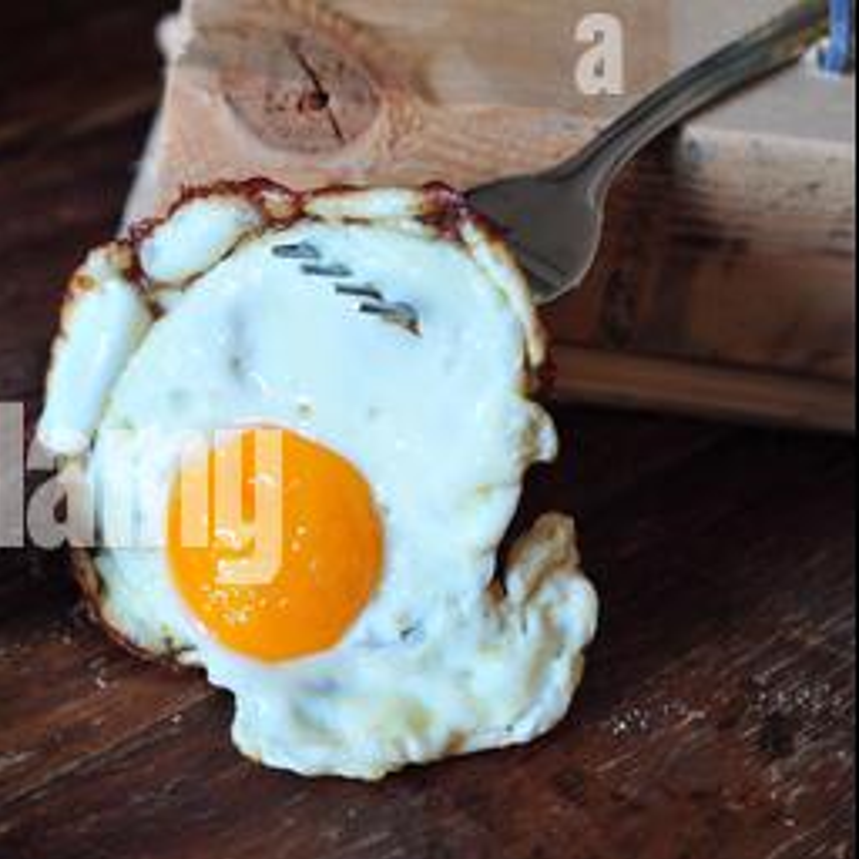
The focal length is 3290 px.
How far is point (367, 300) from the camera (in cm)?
59.4
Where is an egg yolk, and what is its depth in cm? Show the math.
Location: (273, 545)
Endpoints: (229, 437), (317, 652)
Size in the image = sqrt((317 - 229)^2 + (652 - 437)^2) = 232 px
Physical size: about 4.2 cm
Distance = focal length * physical size / size in the image = 3290 * 4.2 / 232 = 59.6 cm
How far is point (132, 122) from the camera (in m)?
0.754
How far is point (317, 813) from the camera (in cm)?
59.7
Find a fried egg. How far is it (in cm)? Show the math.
Location: (327, 474)
Endpoints: (186, 199), (468, 749)
Size in the image = sqrt((468 - 186)^2 + (749 - 199)^2) = 618 px
Physical size: about 11.2 cm
Distance = focal length * physical size / size in the image = 3290 * 11.2 / 618 = 59.6 cm
